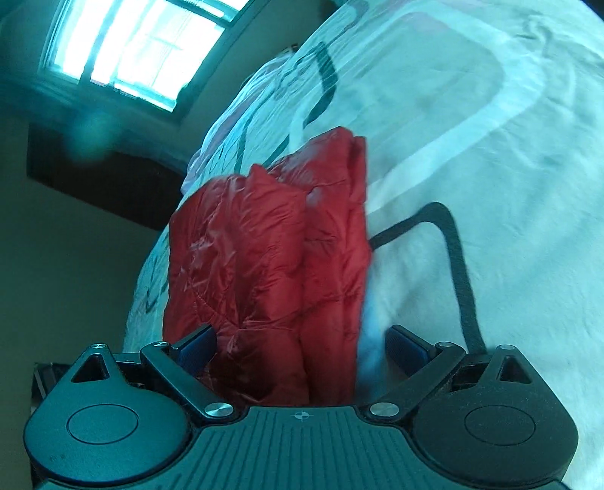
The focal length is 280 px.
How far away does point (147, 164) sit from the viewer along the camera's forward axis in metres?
1.992

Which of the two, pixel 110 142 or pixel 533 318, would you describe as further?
pixel 110 142

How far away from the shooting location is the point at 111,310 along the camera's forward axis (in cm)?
204.4

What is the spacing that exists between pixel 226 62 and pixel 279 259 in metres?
1.958

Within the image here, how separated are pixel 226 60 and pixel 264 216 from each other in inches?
76.10

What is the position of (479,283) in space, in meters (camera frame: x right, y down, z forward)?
(0.085, 0.011, 0.115)

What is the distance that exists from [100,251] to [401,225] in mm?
2804

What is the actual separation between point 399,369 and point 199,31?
2.135 m

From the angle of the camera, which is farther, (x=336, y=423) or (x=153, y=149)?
(x=153, y=149)

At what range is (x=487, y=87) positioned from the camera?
12.8 cm

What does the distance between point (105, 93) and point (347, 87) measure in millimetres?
2234

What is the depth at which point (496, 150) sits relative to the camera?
0.120m

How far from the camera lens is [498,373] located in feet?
0.208

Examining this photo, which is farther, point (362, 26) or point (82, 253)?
point (82, 253)

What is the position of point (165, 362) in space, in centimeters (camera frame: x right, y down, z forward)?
(-4.3, 3.2, 7.7)

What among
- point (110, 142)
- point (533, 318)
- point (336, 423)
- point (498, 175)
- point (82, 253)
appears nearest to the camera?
point (336, 423)

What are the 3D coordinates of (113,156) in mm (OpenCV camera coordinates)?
(-1571, -873, 1835)

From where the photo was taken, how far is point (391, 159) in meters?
0.183

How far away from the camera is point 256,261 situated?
0.128 m

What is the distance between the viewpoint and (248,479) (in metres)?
0.037

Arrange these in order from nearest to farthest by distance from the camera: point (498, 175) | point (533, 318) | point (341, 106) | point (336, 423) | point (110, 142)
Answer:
point (336, 423) < point (533, 318) < point (498, 175) < point (341, 106) < point (110, 142)

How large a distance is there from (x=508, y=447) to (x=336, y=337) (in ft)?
0.297

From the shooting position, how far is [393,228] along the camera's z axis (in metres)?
0.166
